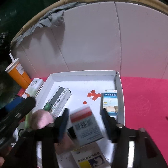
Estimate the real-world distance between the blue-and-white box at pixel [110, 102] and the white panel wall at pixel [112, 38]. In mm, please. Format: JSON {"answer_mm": 169}
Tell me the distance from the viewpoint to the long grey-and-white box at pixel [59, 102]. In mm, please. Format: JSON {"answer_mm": 207}
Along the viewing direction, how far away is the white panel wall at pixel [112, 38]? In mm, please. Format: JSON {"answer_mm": 185}
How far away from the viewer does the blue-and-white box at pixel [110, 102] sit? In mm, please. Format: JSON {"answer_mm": 180}
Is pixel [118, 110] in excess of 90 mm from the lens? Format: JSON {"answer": true}
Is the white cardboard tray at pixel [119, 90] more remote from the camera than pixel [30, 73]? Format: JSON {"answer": false}
